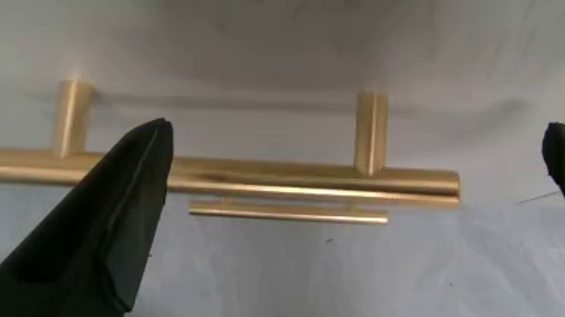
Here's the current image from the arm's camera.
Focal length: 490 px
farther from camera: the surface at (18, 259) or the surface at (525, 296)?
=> That's the surface at (525, 296).
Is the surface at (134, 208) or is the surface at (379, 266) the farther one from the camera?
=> It would be the surface at (379, 266).
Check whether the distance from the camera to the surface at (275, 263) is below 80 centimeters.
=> Yes.
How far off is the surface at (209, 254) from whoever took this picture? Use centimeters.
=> It's roughly 56.4 centimeters from the lens.
